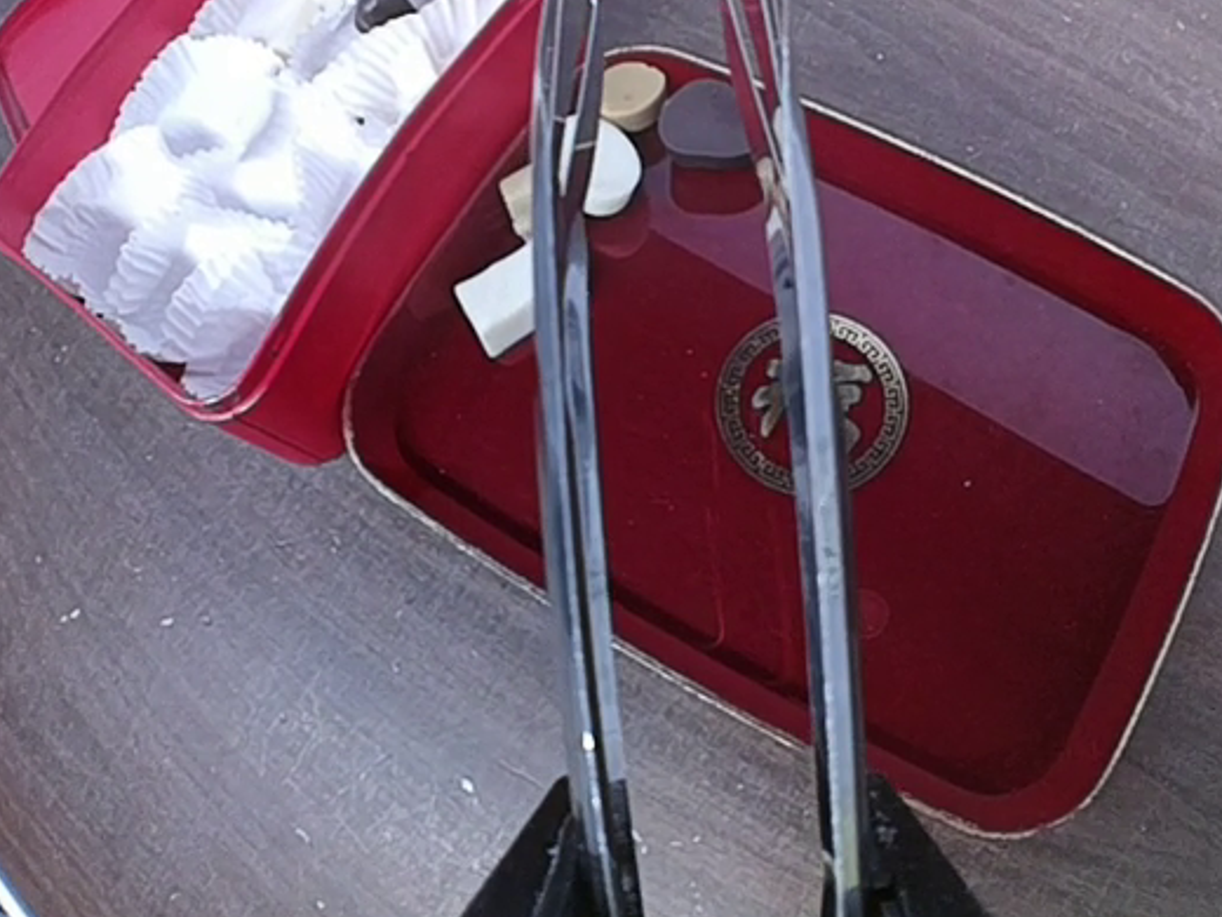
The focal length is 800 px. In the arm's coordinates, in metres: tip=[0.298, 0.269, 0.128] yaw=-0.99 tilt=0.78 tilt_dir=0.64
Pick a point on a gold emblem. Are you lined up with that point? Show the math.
Gold emblem: pixel (868, 375)
Where the gripper would land if lowered vertically: (749, 737)
Offset right in the picture ≈ 0.037 m
Offset up in the picture ≈ 0.101 m
Picture right, in the arm's axes = (cos(yaw), sin(yaw)) = (cos(-0.99), sin(-0.99)) = (0.549, -0.836)
Picture up, in the arm's axes = (-sin(yaw), cos(yaw)) = (0.836, 0.549)
Move = offset right × picture right + offset up × picture up = 0.037 × (0.549, -0.836) + 0.101 × (0.836, 0.549) = (0.105, 0.025) m
Goal = tip + move = (0.298, 0.269) + (0.105, 0.025) = (0.403, 0.294) m
Distance to move = √(0.105² + 0.025²) = 0.108 m
Lined up (within 0.02 m)? 0.108 ≥ 0.02, so no
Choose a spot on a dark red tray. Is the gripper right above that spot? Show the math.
Dark red tray: pixel (1035, 523)
Where the gripper would land if lowered vertically: (749, 737)
Offset right in the picture ≈ 0.083 m
Offset up in the picture ≈ 0.056 m
Picture right, in the arm's axes = (cos(yaw), sin(yaw)) = (cos(-0.99), sin(-0.99)) = (0.549, -0.836)
Picture up, in the arm's axes = (-sin(yaw), cos(yaw)) = (0.836, 0.549)
Move = offset right × picture right + offset up × picture up = 0.083 × (0.549, -0.836) + 0.056 × (0.836, 0.549) = (0.092, -0.039) m
Goal = tip + move = (0.298, 0.269) + (0.092, -0.039) = (0.390, 0.230) m
Distance to move = √(0.092² + (-0.039)²) = 0.100 m
Lined up (within 0.02 m)? 0.100 ≥ 0.02, so no
